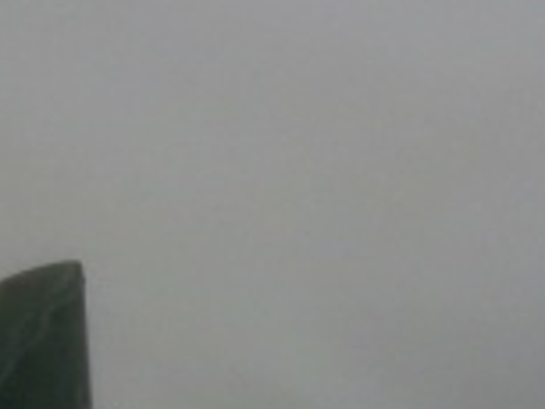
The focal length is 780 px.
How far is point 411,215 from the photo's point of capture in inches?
8.52

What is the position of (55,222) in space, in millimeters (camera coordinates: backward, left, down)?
(-226, 64, 5)

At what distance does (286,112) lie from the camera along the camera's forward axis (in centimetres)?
26.0

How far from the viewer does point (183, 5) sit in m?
0.327

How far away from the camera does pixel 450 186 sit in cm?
22.5

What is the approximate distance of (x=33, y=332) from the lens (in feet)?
0.264

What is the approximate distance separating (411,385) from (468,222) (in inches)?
2.28

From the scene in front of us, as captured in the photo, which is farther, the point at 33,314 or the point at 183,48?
the point at 183,48

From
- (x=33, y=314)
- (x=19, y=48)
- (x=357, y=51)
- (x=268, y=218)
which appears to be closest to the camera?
(x=33, y=314)

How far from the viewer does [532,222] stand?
0.689ft

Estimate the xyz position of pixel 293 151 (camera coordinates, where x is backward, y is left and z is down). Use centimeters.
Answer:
(-24.4, -0.7, -1.6)

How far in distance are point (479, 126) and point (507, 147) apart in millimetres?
14

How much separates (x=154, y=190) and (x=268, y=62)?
7.8cm

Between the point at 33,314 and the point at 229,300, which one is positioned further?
the point at 229,300

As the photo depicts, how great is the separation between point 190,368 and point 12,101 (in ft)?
0.472

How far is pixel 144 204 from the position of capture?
0.230m

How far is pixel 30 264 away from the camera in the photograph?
214mm

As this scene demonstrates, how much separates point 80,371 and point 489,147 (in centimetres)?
17.3

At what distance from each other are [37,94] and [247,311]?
13.6cm

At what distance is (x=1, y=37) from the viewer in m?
0.318

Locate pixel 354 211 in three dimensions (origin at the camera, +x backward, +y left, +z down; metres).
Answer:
(-0.219, -0.023, 0.002)

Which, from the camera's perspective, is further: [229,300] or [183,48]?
[183,48]

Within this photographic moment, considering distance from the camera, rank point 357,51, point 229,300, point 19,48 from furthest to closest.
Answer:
point 19,48 → point 357,51 → point 229,300
